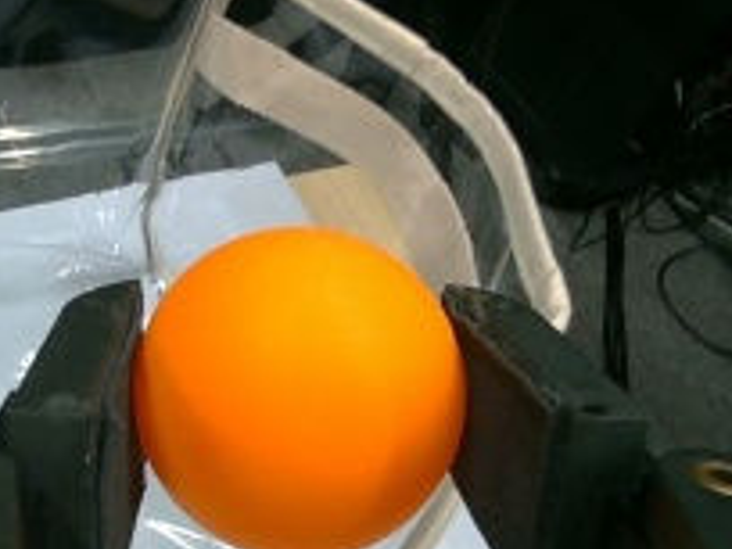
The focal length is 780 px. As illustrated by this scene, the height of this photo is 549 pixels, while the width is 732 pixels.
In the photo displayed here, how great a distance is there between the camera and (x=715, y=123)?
70.75 inches

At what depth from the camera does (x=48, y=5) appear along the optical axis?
0.882 ft

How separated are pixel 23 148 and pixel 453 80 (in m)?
0.200

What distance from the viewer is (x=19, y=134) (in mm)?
328

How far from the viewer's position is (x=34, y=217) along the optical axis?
40.5 centimetres

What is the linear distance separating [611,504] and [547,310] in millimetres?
124

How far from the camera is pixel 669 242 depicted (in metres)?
1.726

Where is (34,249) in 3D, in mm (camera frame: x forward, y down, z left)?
(392, -14, 176)

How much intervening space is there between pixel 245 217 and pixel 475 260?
0.240 m

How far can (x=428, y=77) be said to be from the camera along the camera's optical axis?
0.857 feet

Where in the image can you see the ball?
(299,389)

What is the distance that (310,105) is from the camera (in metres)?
0.291

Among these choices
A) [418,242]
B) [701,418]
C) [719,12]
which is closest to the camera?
[418,242]

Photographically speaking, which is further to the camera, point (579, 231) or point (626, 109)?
point (579, 231)

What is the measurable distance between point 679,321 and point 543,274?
148.0 centimetres

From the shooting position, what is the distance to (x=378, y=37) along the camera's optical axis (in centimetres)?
26.0

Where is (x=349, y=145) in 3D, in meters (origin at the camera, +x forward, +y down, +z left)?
(0.296, -0.048, 0.007)

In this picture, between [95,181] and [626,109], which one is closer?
[95,181]
